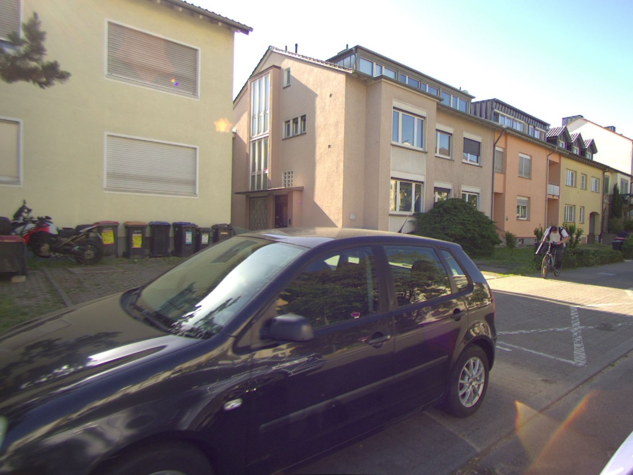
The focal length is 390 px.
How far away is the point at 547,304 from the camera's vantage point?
7.69 m

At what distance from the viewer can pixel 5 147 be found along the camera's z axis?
10.4m

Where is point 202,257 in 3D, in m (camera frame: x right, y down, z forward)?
(-0.81, 0.14, 2.84)

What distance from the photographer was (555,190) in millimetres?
31182

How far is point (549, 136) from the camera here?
104ft

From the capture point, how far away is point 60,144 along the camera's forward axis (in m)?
11.0

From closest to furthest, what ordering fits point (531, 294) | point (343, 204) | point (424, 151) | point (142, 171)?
point (531, 294) < point (142, 171) < point (343, 204) < point (424, 151)

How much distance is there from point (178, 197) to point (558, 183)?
31.7 meters

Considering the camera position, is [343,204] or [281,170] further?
[281,170]

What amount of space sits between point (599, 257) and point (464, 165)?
28.5 ft

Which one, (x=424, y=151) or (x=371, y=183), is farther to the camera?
(x=424, y=151)

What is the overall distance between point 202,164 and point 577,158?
34.3 metres

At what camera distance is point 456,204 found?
1874cm

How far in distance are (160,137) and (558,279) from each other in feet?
41.7

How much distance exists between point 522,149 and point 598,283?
19.2 m

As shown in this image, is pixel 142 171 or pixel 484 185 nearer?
pixel 142 171

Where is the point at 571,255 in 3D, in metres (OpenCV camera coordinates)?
(9.89, 0.66, 14.77)

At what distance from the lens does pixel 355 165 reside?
17.6m

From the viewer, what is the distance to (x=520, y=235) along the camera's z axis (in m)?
27.7

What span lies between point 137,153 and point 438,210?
43.1ft

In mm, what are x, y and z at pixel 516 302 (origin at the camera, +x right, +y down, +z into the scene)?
(4016, 1256, 7733)

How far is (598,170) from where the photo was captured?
3730 cm

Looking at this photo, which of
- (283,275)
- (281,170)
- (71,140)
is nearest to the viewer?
(283,275)
